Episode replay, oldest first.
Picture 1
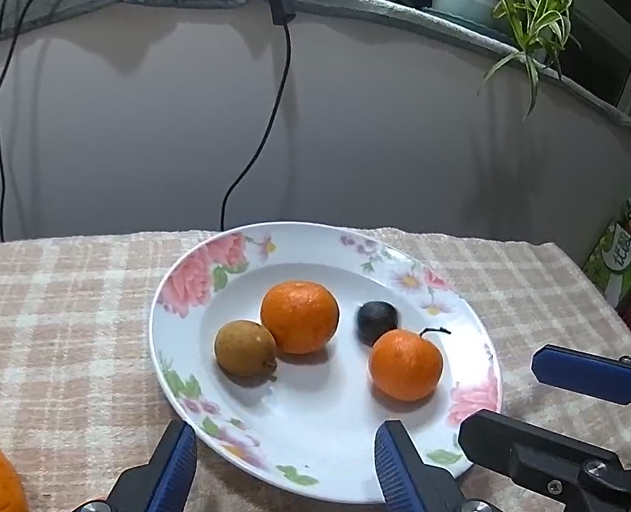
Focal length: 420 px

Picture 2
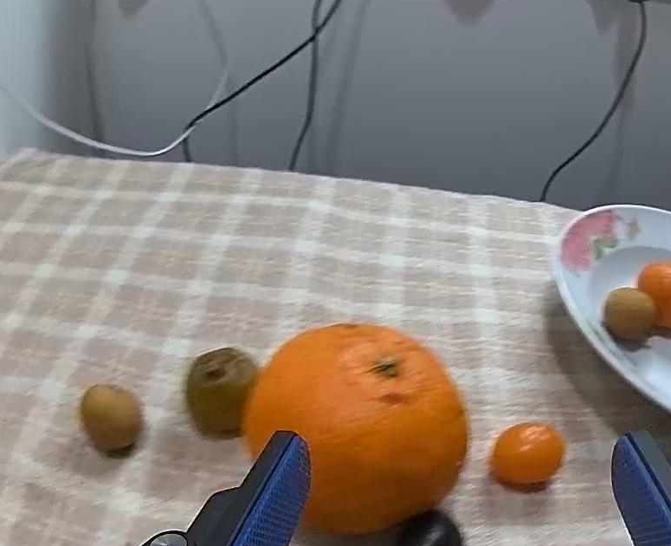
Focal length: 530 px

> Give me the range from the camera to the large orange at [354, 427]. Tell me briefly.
That's 147 mm.
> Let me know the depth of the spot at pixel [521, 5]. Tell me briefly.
Its depth is about 404 mm.
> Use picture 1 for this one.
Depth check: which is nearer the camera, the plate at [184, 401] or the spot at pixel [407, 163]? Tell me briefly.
the plate at [184, 401]
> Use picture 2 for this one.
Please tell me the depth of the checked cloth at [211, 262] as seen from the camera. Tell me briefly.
Around 281 mm.
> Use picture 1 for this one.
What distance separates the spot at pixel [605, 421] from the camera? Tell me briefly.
Somewhere near 235 mm.
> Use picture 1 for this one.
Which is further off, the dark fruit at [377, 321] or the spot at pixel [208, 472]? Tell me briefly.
The dark fruit at [377, 321] is farther.
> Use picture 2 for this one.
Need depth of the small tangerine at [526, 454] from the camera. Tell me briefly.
About 180 mm.
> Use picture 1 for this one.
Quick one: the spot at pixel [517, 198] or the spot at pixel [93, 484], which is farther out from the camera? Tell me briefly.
The spot at pixel [517, 198], by depth.
